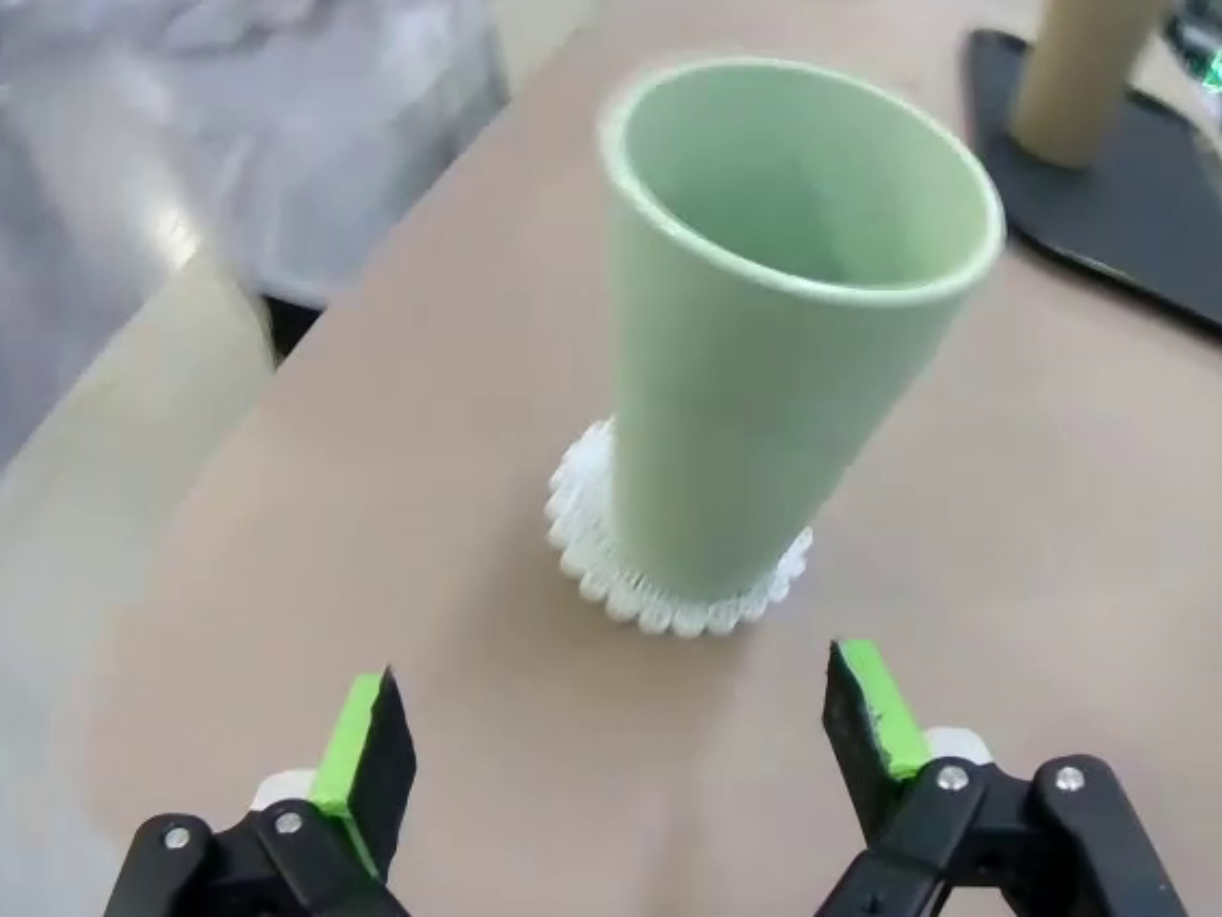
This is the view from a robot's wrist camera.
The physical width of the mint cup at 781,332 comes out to 6.9 cm.
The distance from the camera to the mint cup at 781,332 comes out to 13.5 cm.
